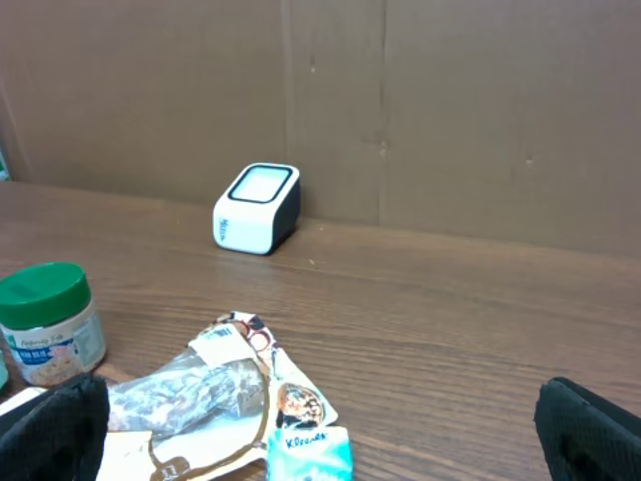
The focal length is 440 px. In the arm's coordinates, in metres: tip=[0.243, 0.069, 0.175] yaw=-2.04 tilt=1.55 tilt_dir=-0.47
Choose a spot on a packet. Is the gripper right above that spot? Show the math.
Packet: pixel (195, 418)
Spot straight below the gripper: below the image
Error right in the image ≈ -0.098 m
Error up in the image ≈ 0.147 m
Image right, in the arm's axes = (cos(yaw), sin(yaw)) = (cos(-2.04), sin(-2.04)) = (-0.452, -0.892)
Image up, in the arm's axes = (-sin(yaw), cos(yaw)) = (0.892, -0.452)
Move = error right × image right + error up × image up = -0.098 × (-0.452, -0.892) + 0.147 × (0.892, -0.452) = (0.175, 0.021) m
Target = tip + move = (0.243, 0.069) + (0.175, 0.021) = (0.418, 0.090) m
Length of the move = √(0.175² + 0.021²) = 0.176 m
Lined up (within 0.02 m)? 0.176 ≥ 0.02, so no
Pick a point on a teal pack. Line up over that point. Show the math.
Teal pack: pixel (307, 452)
Spot straight below the gripper: below the image
Error right in the image ≈ -0.017 m
Error up in the image ≈ 0.113 m
Image right, in the arm's axes = (cos(yaw), sin(yaw)) = (cos(-2.04), sin(-2.04)) = (-0.452, -0.892)
Image up, in the arm's axes = (-sin(yaw), cos(yaw)) = (0.892, -0.452)
Move = error right × image right + error up × image up = -0.017 × (-0.452, -0.892) + 0.113 × (0.892, -0.452) = (0.108, -0.036) m
Target = tip + move = (0.243, 0.069) + (0.108, -0.036) = (0.351, 0.033) m
Length of the move = √(0.108² + (-0.036)²) = 0.114 m
Lined up to begin with (within 0.02 m)? 0.114 ≥ 0.02, so no
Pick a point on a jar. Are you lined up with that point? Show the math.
Jar: pixel (44, 306)
Spot straight below the gripper: below the image
Error right in the image ≈ -0.221 m
Error up in the image ≈ 0.202 m
Image right, in the arm's axes = (cos(yaw), sin(yaw)) = (cos(-2.04), sin(-2.04)) = (-0.452, -0.892)
Image up, in the arm's axes = (-sin(yaw), cos(yaw)) = (0.892, -0.452)
Move = error right × image right + error up × image up = -0.221 × (-0.452, -0.892) + 0.202 × (0.892, -0.452) = (0.280, 0.106) m
Target = tip + move = (0.243, 0.069) + (0.280, 0.106) = (0.523, 0.175) m
Length of the move = √(0.280² + 0.106²) = 0.299 m
Lined up (within 0.02 m)? 0.299 ≥ 0.02, so no
